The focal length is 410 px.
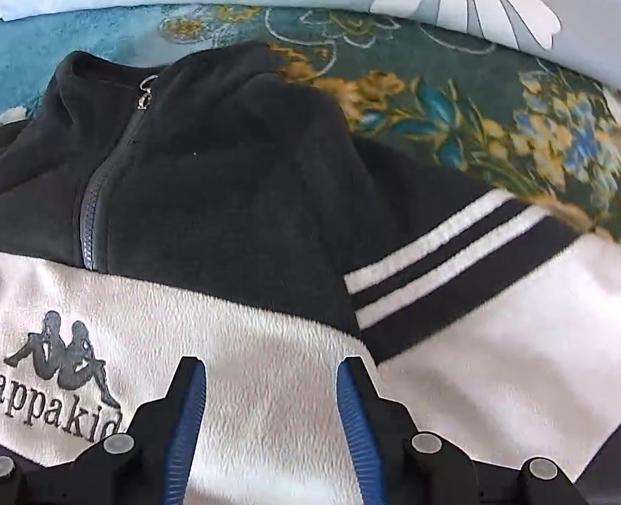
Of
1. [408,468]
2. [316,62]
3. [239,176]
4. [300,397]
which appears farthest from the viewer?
[316,62]

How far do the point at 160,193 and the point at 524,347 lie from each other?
0.215 m

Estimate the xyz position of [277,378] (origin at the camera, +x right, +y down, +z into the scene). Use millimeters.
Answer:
(-15, 58, 181)

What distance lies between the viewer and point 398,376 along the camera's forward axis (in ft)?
0.610

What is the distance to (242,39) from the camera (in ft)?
0.955

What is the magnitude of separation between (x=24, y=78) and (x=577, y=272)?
490mm

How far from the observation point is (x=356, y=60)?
276 millimetres

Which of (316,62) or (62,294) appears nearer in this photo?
(62,294)

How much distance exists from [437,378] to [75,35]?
43.5 cm

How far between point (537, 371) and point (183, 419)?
178mm

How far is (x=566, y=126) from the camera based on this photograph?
0.251 metres

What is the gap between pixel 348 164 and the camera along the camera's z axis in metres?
0.216

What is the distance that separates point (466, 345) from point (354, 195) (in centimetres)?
9.7

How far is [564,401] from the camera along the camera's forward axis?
175 millimetres

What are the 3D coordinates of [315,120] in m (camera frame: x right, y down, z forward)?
(0.004, -0.075, 0.222)

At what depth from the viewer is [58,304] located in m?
0.206

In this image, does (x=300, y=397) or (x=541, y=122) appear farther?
(x=541, y=122)

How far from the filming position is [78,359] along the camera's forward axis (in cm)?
19.6

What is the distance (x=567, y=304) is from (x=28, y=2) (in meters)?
0.591

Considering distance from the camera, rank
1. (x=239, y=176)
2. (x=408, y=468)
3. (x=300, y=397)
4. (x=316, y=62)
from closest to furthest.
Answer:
(x=408, y=468) → (x=300, y=397) → (x=239, y=176) → (x=316, y=62)

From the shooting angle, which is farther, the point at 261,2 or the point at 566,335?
the point at 261,2

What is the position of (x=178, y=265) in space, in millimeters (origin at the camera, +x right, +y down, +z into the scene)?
(-68, 7, 203)

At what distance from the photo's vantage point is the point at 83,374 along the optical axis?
0.193 meters
